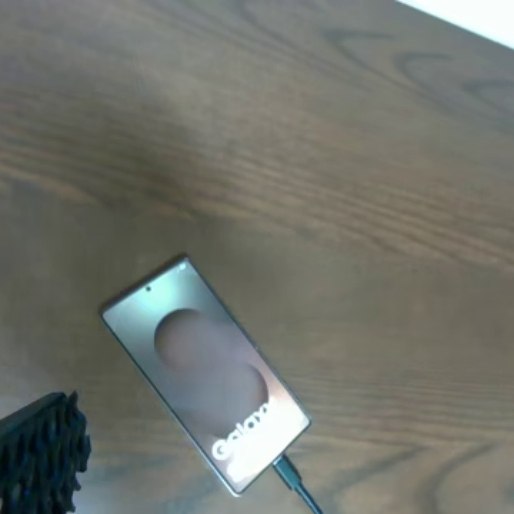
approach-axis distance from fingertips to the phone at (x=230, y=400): 8 inches.
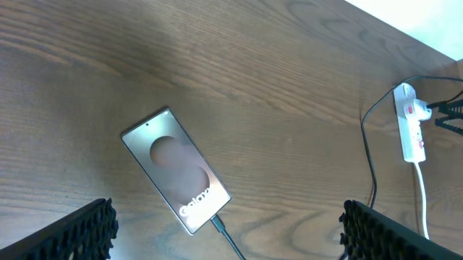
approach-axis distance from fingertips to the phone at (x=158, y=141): 8 inches.
